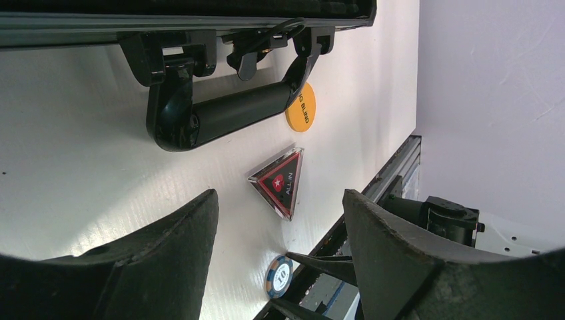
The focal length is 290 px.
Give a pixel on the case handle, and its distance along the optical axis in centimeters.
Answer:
(233, 113), 17.7 centimeters

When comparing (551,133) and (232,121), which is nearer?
(232,121)

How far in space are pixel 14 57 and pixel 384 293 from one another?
0.521 feet

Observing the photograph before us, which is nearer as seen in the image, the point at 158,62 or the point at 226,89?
the point at 158,62

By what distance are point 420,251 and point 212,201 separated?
0.094 metres

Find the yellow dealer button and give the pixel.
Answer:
(300, 107)

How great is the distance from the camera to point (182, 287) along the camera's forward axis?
95 mm

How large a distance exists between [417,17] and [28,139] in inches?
26.71

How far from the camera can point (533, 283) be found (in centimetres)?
4.1

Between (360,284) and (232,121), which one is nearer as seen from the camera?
(360,284)

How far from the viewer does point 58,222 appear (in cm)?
12.6

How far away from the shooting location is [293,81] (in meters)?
0.221

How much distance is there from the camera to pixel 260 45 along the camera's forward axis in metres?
0.161

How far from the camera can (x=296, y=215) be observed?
29.0 centimetres

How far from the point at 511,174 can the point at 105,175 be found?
805 mm

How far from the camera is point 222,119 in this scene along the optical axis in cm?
17.1

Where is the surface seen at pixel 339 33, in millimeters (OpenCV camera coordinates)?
(62, -143, 320)

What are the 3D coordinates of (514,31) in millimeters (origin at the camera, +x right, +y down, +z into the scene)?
(460, -259, 565)

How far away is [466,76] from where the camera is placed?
0.640 m
